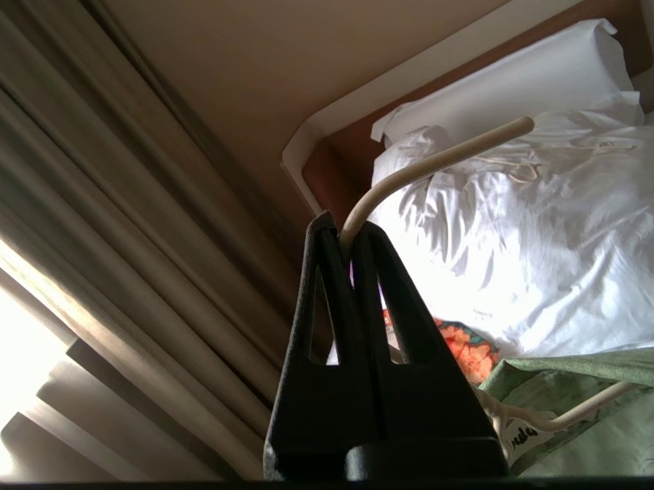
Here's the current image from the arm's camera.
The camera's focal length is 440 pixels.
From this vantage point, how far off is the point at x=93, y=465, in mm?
I'd estimate 1463 mm.
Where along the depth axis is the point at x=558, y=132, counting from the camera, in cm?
It's about 120 cm away.
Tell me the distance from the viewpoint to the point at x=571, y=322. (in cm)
Approximately 91 cm.
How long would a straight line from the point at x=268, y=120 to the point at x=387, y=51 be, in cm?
I'd say 60 cm.
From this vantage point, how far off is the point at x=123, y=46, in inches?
Depth: 75 in.
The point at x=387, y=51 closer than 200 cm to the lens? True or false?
true
